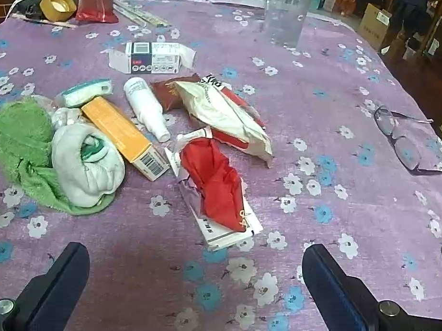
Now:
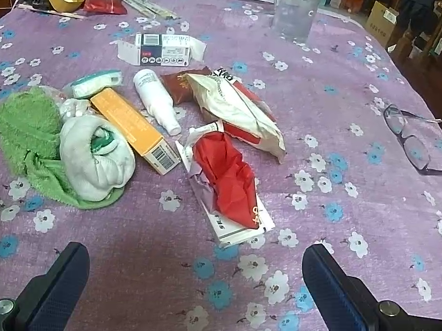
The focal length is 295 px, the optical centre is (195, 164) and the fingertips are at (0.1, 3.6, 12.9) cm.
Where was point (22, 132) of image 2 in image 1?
[15, 141]
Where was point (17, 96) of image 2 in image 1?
[10, 106]
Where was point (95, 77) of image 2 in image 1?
[85, 86]
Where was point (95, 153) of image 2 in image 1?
[85, 161]
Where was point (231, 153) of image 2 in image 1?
[218, 158]
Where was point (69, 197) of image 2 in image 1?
[61, 204]
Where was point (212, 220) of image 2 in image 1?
[201, 224]
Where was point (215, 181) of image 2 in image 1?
[202, 186]
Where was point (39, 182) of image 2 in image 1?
[32, 190]
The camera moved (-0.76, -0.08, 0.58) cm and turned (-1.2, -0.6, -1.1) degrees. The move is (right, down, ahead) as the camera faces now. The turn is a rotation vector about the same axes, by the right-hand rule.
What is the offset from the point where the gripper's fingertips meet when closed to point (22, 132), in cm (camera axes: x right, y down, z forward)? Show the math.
In image 1: (15, 141)
Lens distortion: too large to triangulate
Depth by eye ≈ 21.5 cm
Right of the camera ≈ -14.5 cm
Down from the camera ≈ -2.6 cm
From the fingertips = (right, down, depth) − fingertips = (-14.5, -2.6, 21.5) − (0.1, 3.6, 12.9) = (-14.6, -6.2, 8.6) cm
Between the fingers? no
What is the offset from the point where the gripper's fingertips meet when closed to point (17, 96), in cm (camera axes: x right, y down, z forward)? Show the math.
In image 1: (10, 106)
Lens distortion: too large to triangulate
Depth by eye ≈ 21.9 cm
Right of the camera ≈ -15.7 cm
Down from the camera ≈ -5.9 cm
From the fingertips = (right, down, depth) − fingertips = (-15.7, -5.9, 21.9) − (0.1, 3.6, 12.9) = (-15.8, -9.5, 9.0) cm
Between the fingers? no
